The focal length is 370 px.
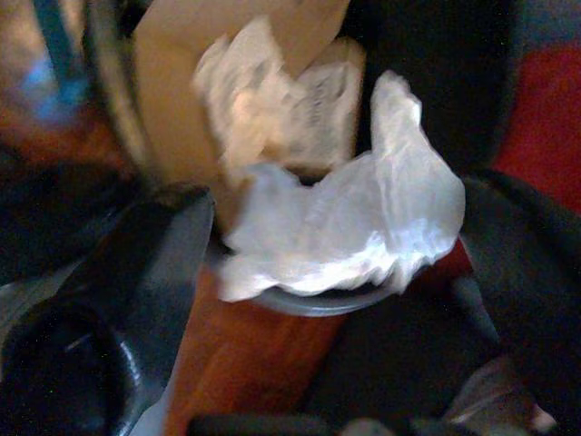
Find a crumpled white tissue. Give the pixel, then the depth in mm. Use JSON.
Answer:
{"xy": [353, 236], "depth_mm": 103}

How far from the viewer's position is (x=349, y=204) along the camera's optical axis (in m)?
0.104

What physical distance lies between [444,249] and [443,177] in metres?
0.019

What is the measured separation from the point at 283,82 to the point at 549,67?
21.4 cm

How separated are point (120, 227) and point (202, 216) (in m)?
0.025

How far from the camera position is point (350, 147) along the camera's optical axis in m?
0.379

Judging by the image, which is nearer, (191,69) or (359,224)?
(359,224)

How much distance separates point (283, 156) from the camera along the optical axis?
1.238ft

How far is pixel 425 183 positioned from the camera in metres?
0.094

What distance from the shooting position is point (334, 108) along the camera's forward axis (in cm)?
36.7

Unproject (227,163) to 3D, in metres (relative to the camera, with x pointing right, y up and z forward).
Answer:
(-0.055, 0.043, 0.319)

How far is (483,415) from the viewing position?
0.505m

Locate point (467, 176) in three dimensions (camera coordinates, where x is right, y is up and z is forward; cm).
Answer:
(4.6, 0.9, 9.4)

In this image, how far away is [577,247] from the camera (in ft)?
0.208

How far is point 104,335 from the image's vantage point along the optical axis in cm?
5.7

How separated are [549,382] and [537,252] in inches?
0.91

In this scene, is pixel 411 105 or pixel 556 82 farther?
pixel 556 82

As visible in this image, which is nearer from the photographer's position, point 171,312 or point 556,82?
point 171,312
